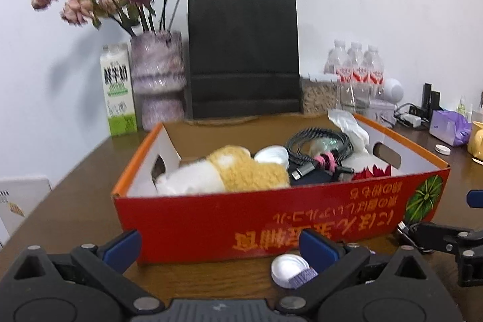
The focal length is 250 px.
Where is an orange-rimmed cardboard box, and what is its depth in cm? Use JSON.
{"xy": [201, 228], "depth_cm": 18.1}
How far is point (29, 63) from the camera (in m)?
0.58
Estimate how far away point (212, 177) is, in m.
0.25
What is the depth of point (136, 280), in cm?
18.6
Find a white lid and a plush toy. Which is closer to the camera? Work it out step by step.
White lid: pixel (286, 266), depth ≈ 17.7 cm
Plush toy: pixel (228, 169), depth ≈ 25.0 cm
Depths: 17.7 < 25.0
Answer: white lid
